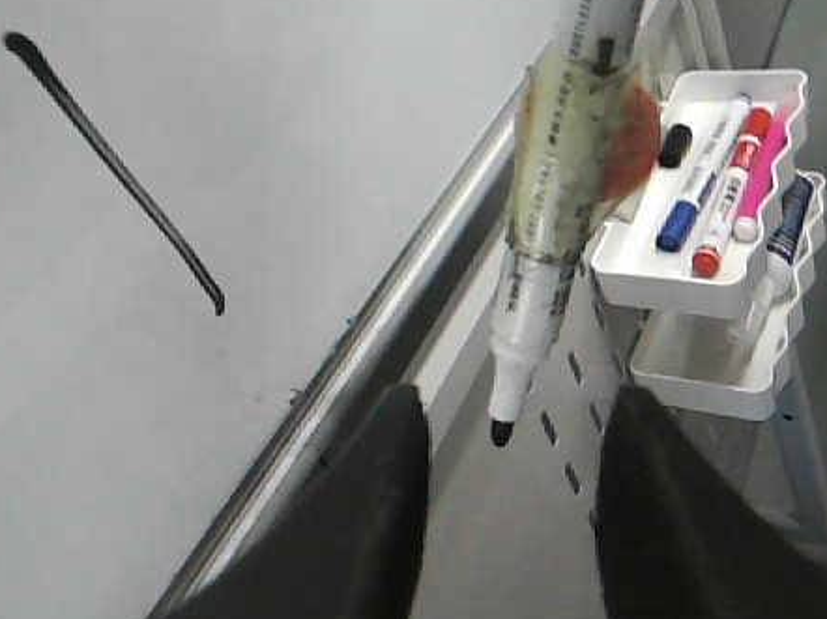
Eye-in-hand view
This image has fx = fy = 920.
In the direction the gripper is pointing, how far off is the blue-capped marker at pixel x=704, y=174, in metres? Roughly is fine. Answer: 0.42m
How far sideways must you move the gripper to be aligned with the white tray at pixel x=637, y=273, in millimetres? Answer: right 69mm
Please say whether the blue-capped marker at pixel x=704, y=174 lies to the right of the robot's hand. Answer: yes
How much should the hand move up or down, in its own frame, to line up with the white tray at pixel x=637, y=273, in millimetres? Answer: down 140mm
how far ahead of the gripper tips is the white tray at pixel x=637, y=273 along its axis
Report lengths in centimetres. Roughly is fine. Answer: 34cm
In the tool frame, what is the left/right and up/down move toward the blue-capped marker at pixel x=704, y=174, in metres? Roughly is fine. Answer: right 0.12m and down 0.11m
